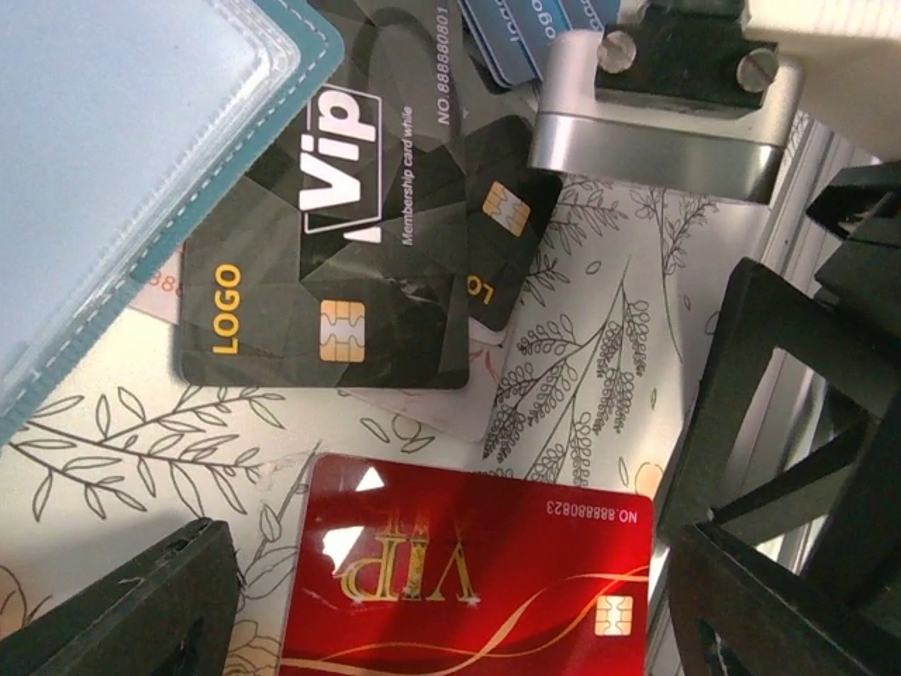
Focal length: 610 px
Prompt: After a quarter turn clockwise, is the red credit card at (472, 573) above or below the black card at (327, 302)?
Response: below

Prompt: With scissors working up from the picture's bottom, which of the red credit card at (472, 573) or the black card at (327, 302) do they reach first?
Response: the red credit card

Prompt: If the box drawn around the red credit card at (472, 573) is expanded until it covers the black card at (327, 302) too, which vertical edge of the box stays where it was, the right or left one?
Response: right

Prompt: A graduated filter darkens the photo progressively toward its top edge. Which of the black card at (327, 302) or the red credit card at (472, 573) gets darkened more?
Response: the black card

